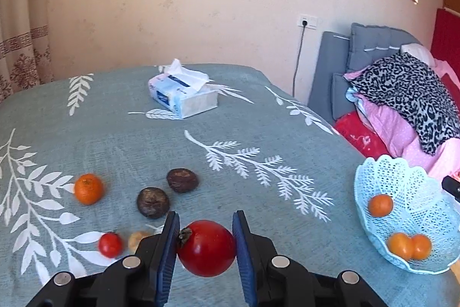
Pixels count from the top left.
The tissue pack located at 169,89 appears at a camera distance of 17.5 inches.
The camera is separated from the dark brown fruit located at 152,201 by 10.4 inches.
The width of the dark brown fruit located at 152,201 is 1.5 inches.
To fit around the tissue pack located at 169,89, the fingers should spread 2.5 inches.
The small red tomato located at 207,246 lies at a distance from the dark brown fruit located at 152,201 of about 6.9 inches.
